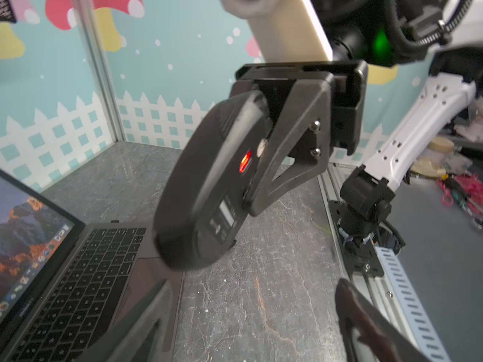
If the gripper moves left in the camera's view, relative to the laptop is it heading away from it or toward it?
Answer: Toward it
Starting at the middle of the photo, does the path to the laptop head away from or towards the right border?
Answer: Away from
